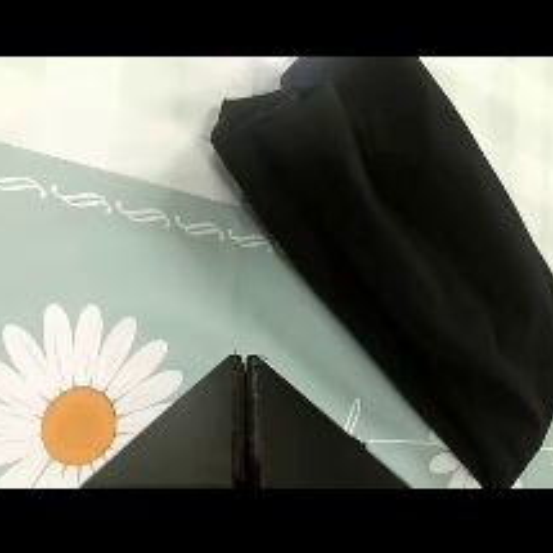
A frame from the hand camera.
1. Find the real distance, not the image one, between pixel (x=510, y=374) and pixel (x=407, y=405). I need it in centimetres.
8.1 cm.
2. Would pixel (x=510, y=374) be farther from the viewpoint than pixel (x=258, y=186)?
Yep.
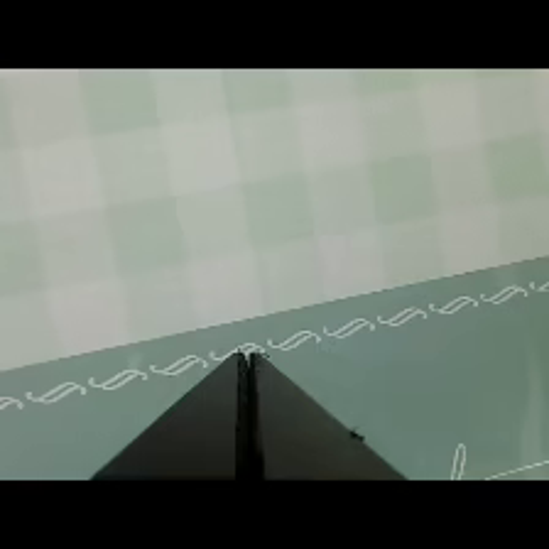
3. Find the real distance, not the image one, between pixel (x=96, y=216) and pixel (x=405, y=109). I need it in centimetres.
19.7 cm.
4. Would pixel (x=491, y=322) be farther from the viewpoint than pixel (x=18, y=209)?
Yep.
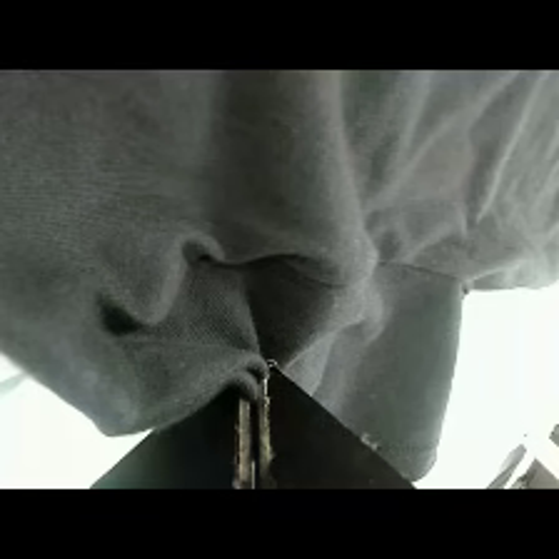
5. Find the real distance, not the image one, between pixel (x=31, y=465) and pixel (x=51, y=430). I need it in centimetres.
1.1 cm.
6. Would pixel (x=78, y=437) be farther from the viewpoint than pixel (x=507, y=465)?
Nope.
